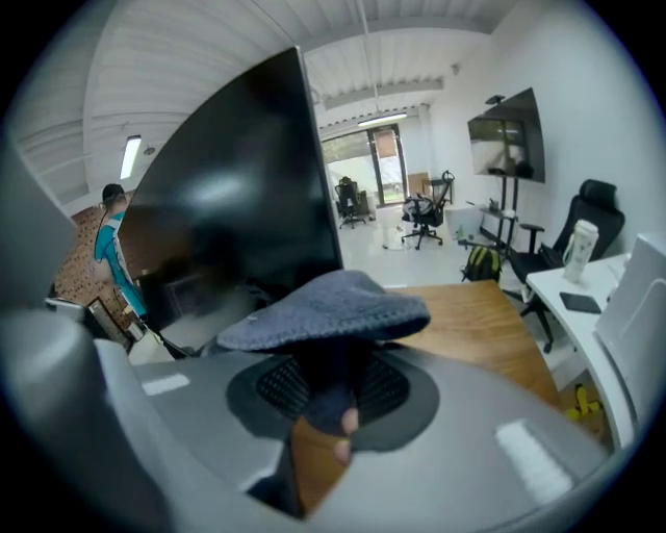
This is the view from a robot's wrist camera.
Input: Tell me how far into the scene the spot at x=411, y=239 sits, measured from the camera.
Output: 2.40 m
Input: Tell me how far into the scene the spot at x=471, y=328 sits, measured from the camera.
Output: 0.29 m
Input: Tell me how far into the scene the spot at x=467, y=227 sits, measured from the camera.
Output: 1.98 m
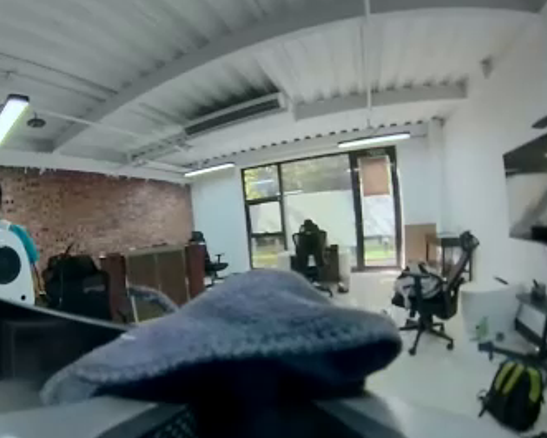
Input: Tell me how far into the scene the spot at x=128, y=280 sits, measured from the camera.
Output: 2.60 m
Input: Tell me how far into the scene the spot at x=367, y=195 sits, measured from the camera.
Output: 5.09 m
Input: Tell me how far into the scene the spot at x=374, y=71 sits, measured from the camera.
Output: 2.78 m
